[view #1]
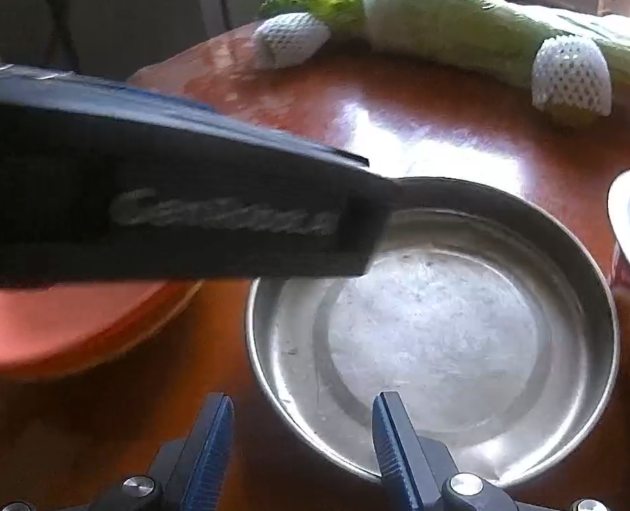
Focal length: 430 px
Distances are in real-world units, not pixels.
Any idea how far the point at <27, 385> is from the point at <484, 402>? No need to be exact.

My estimate is 19 cm.

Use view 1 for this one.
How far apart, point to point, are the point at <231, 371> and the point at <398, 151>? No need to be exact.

I get 17 cm.

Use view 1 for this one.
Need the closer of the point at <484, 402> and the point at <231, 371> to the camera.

The point at <484, 402>.

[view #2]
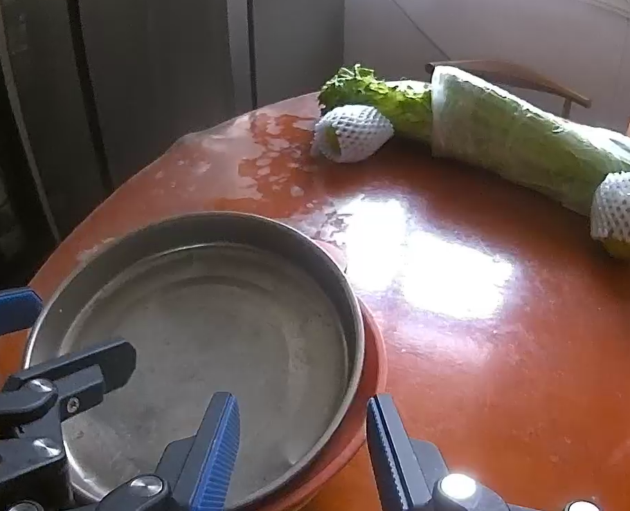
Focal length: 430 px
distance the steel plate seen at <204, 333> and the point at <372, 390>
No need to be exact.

7 cm

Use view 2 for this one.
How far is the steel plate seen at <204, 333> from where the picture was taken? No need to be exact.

Approximately 17 cm.

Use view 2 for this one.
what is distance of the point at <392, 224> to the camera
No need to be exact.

The camera is 30 cm from the point at <392, 224>.

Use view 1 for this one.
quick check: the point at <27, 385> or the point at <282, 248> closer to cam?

The point at <282, 248> sits closer.

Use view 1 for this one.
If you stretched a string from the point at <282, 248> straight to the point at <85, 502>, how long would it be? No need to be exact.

13 cm

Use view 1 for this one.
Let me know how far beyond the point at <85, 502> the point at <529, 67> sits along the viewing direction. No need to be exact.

Looks like 17 cm.

